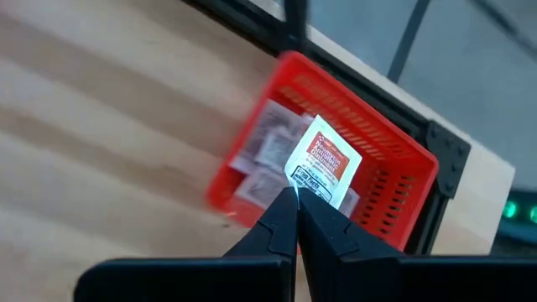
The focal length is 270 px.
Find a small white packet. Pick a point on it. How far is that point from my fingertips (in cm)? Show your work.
Where the fingertips would meet: at (299, 198), depth ≈ 10.9 cm
Small white packet: at (260, 188), depth ≈ 22.1 cm
Forward = object depth − fingertip depth = 22.1 − 10.9 = 11.2 cm
Right of the fingertips ≈ -2.1 cm
Down from the fingertips ≈ 1.1 cm
Total distance = √(forward² + right² + down²) = √(11.2² + (-2.1)² + 1.1²) = 11.4 cm
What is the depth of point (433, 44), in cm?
119.9
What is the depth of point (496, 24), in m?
1.340
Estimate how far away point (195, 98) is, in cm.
21.8
